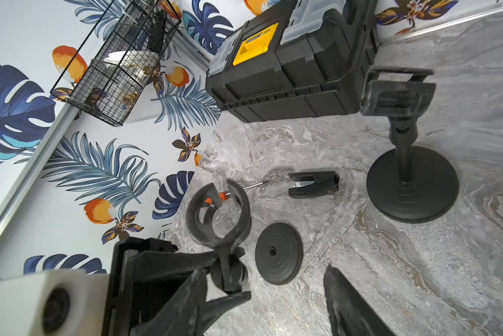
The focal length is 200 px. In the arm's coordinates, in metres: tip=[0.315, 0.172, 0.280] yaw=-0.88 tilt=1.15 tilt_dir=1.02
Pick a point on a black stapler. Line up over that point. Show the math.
Black stapler: at (312, 184)
Going straight down, the gripper lands at: (381, 298)
Error right in the image ≈ -0.070 m
Error up in the image ≈ 0.179 m
Image right, in the arm's axes = (cos(yaw), sin(yaw)) = (cos(-0.88), sin(-0.88)) = (0.637, -0.771)
Image up, in the arm's axes = (-sin(yaw), cos(yaw)) = (0.771, 0.637)
Move = error right · image right + error up · image up = -0.070 · (0.637, -0.771) + 0.179 · (0.771, 0.637) = (0.093, 0.168) m
New position = tip + move = (0.315, 0.172) + (0.093, 0.168) = (0.408, 0.340) m
Length of the move = √(0.093² + 0.168²) = 0.192 m
Lined up to begin with (within 0.02 m)? 0.192 ≥ 0.02, so no
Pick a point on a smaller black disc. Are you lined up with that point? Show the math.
Smaller black disc: at (279, 250)
Going straight down, the gripper lands at: (381, 298)
Error right in the image ≈ -0.161 m
Error up in the image ≈ 0.076 m
Image right, in the arm's axes = (cos(yaw), sin(yaw)) = (cos(-0.88), sin(-0.88)) = (0.637, -0.771)
Image up, in the arm's axes = (-sin(yaw), cos(yaw)) = (0.771, 0.637)
Move = error right · image right + error up · image up = -0.161 · (0.637, -0.771) + 0.076 · (0.771, 0.637) = (-0.044, 0.173) m
New position = tip + move = (0.315, 0.172) + (-0.044, 0.173) = (0.271, 0.345) m
Length of the move = √((-0.044)² + 0.173²) = 0.179 m
Lined up (within 0.02 m)? 0.179 ≥ 0.02, so no
